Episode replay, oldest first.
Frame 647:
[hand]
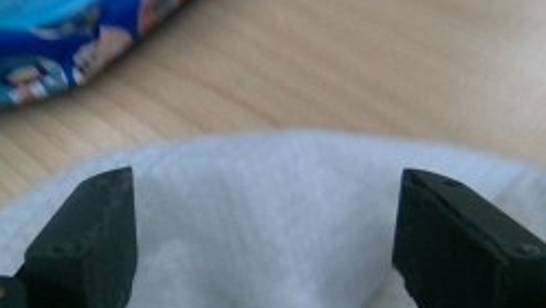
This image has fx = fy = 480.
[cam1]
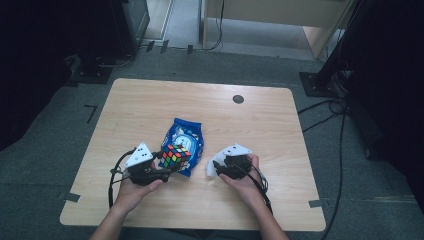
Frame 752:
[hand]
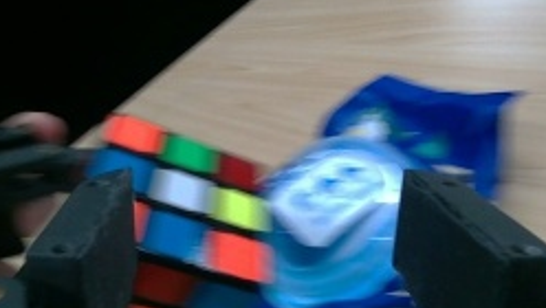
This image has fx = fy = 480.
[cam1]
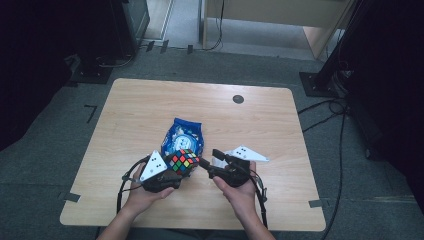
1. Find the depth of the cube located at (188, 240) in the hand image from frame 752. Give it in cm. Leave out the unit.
15.0
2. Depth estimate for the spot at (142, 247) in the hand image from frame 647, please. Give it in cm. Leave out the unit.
10.0
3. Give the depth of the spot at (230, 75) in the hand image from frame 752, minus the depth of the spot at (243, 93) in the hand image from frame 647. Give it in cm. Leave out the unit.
34.5
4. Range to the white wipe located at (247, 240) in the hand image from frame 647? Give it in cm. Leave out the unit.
9.9
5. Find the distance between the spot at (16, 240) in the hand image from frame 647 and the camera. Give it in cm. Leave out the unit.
9.7
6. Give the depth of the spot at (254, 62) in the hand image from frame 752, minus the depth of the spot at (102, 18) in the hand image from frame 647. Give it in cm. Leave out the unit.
36.8
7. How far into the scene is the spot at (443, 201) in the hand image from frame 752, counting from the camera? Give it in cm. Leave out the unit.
7.6
